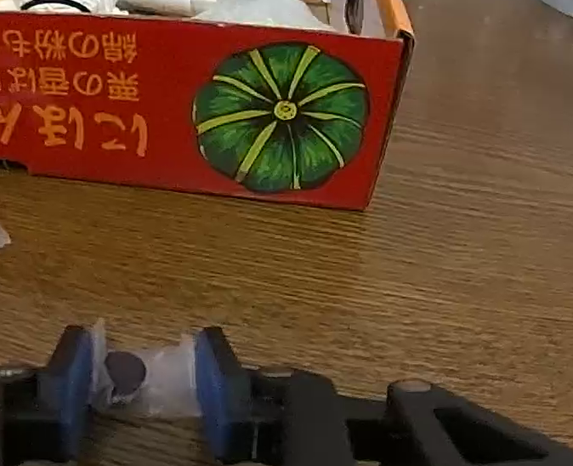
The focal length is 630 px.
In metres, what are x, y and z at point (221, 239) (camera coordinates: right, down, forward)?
(-0.022, 0.002, 0.218)

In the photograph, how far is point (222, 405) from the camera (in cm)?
9.7

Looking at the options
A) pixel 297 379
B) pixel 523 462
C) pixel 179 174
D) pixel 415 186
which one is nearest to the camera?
pixel 523 462

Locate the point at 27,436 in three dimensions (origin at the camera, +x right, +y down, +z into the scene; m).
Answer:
(-0.036, 0.030, 0.083)

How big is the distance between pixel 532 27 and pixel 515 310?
322mm

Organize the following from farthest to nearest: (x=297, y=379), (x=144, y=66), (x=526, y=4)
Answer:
1. (x=526, y=4)
2. (x=144, y=66)
3. (x=297, y=379)

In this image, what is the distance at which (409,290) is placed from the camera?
0.689 ft

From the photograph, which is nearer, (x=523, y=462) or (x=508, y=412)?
(x=523, y=462)

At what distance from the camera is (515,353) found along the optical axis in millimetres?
193

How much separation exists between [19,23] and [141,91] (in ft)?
0.154

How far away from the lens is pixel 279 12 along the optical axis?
0.805 ft

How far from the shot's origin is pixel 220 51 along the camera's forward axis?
19.3 cm

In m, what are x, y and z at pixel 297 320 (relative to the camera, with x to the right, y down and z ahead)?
(0.004, 0.027, 0.194)

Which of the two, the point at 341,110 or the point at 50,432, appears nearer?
the point at 50,432

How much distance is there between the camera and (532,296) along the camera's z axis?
8.46 inches

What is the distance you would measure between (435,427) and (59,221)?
0.550 ft

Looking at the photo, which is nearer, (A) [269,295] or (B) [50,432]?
(B) [50,432]

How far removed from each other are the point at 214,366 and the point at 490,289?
134mm

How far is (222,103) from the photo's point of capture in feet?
0.675

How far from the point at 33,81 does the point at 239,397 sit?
0.495 feet

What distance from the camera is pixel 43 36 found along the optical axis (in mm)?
188

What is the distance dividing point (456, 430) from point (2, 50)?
183mm

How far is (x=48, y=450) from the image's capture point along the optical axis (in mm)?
85
